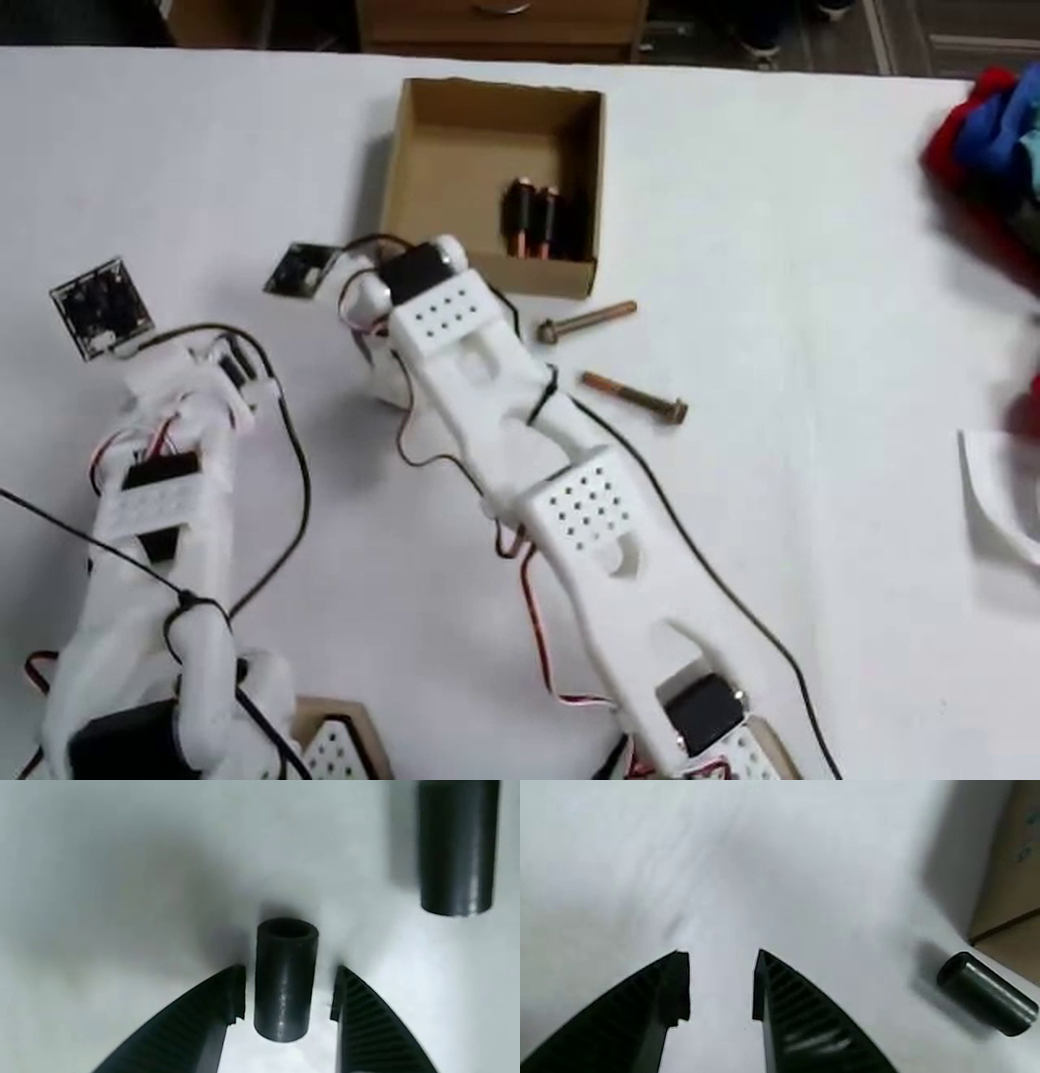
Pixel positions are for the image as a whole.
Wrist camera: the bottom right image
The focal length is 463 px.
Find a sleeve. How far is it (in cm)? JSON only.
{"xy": [988, 994], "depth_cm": 18.5}
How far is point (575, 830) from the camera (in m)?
0.191
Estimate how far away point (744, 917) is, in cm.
19.0
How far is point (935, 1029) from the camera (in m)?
0.187
